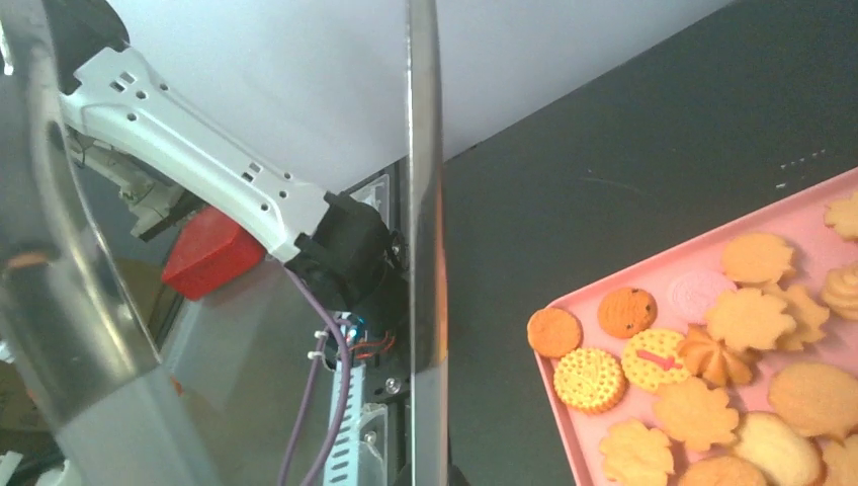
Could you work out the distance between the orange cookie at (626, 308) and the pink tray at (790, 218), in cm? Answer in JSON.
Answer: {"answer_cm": 13.0}
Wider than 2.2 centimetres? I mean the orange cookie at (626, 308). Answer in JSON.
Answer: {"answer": true}
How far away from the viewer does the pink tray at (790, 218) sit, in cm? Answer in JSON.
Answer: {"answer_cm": 31.0}
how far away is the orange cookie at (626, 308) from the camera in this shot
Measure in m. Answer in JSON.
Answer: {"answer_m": 0.332}
